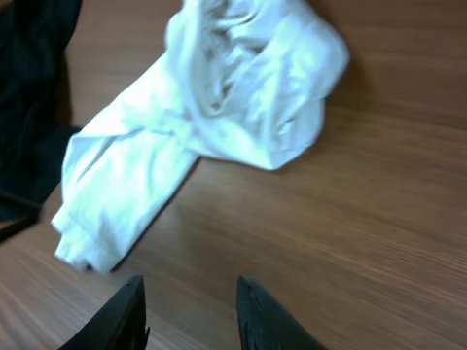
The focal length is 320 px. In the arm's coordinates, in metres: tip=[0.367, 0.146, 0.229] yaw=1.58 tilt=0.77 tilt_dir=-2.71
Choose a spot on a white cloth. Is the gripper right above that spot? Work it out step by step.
White cloth: pixel (224, 102)
Spot straight below the gripper: (289, 268)
Offset right in the picture ~ -0.044 m
Offset up in the picture ~ 0.156 m
Picture right, in the arm's axes = (cos(yaw), sin(yaw)) = (cos(1.58), sin(1.58)) = (-0.009, 1.000)
Picture up, in the arm's axes = (-sin(yaw), cos(yaw)) = (-1.000, -0.009)
Move = offset right * picture right + offset up * picture up = -0.044 * (-0.009, 1.000) + 0.156 * (-1.000, -0.009) = (-0.156, -0.045) m
Goal = tip + move = (0.367, 0.146) + (-0.156, -0.045) = (0.211, 0.101) m
Length of the move = sqrt((-0.156)**2 + (-0.045)**2) = 0.162 m
Lined up (within 0.02 m)? 0.162 >= 0.02, so no
